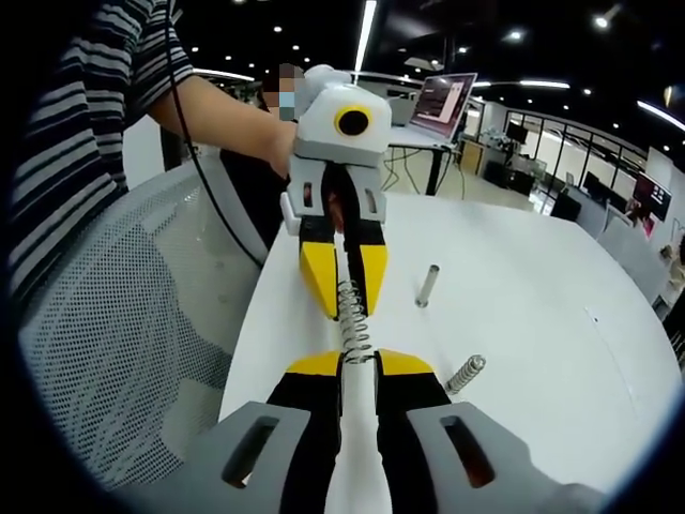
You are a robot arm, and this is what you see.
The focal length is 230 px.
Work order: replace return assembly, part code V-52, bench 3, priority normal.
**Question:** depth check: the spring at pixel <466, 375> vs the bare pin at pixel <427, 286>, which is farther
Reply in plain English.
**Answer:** The bare pin, I'd say.

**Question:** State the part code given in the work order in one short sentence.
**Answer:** The part code is V-52.

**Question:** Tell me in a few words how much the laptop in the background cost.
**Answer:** Can't tell from the photo.

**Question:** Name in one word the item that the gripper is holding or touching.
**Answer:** Spring

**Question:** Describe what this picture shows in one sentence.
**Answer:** Two black, yellow and grey grippers meet at a coil spring above a white table in an office, with a person in a striped shirt at the left.

